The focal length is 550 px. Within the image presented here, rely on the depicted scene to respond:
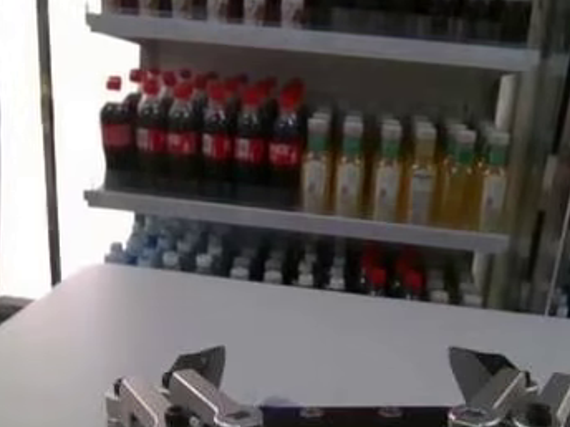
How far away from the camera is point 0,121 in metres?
1.919

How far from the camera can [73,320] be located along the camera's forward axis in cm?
51.7

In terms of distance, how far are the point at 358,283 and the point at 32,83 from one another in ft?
4.414

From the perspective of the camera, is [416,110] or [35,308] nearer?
[35,308]

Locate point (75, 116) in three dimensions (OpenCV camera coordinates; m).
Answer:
(-0.666, -0.307, 1.772)

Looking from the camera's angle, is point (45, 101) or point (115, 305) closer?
point (115, 305)

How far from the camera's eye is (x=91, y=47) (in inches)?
66.91

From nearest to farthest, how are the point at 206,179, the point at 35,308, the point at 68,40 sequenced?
1. the point at 35,308
2. the point at 206,179
3. the point at 68,40

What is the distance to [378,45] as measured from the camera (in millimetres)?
1041

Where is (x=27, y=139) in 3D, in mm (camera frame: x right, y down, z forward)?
(-891, -254, 1929)

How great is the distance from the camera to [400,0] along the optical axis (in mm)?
1061

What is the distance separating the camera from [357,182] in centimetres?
111.6

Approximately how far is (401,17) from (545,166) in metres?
0.395

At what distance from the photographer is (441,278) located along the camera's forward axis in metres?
1.236

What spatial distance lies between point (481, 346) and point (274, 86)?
999mm

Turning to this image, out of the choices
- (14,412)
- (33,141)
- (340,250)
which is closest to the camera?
(14,412)

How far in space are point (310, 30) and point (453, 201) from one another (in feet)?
1.458

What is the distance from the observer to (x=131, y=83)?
121.0 cm

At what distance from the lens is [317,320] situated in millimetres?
546

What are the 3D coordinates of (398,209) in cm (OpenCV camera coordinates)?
(23.8, -0.8, 113.3)

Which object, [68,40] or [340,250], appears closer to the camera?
[340,250]

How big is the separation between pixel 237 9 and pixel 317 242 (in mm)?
587

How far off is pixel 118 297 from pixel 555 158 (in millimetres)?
778
